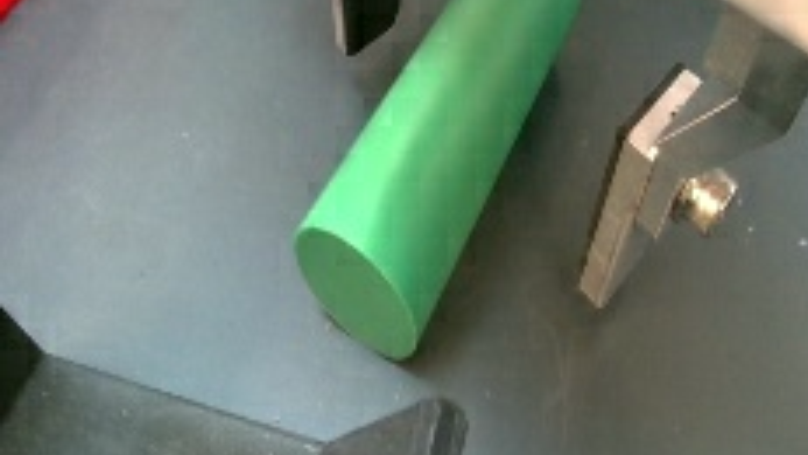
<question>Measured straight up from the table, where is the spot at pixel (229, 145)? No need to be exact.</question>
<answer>0 cm</answer>
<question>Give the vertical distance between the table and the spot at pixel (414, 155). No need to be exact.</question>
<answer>3 cm</answer>
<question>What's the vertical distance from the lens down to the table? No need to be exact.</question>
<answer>12 cm</answer>
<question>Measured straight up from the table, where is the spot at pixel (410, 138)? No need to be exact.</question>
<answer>3 cm</answer>
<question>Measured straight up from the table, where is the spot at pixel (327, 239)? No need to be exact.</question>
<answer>3 cm</answer>
